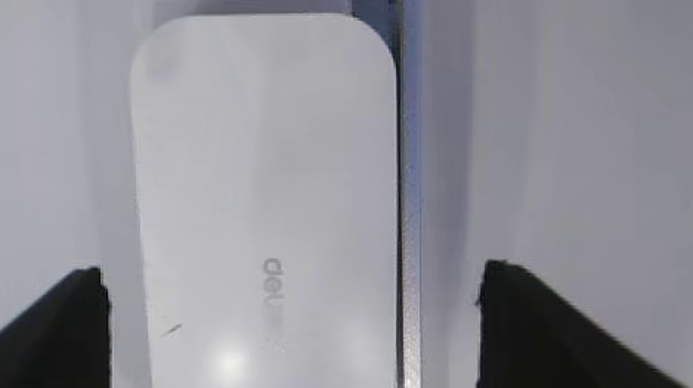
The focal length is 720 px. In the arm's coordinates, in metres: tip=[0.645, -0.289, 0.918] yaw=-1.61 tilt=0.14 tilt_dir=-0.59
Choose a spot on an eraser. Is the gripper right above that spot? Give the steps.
Eraser: pixel (265, 258)
Where the gripper would land: (272, 201)
Error right in the picture ~ -0.001 m
Error up in the picture ~ -0.015 m
Picture right, in the arm's axes = (cos(yaw), sin(yaw)) = (cos(-1.61), sin(-1.61)) = (-0.039, -0.999)
Picture up, in the arm's axes = (-sin(yaw), cos(yaw)) = (0.999, -0.039)
Move = error right * picture right + error up * picture up = -0.001 * (-0.039, -0.999) + (-0.015) * (0.999, -0.039) = (-0.015, 0.002) m
Target = tip + move = (0.645, -0.289) + (-0.015, 0.002) = (0.630, -0.287) m
Distance to move = sqrt((-0.015)**2 + 0.002**2) = 0.015 m
Lined up (within 0.02 m)? 0.015 < 0.02, so yes
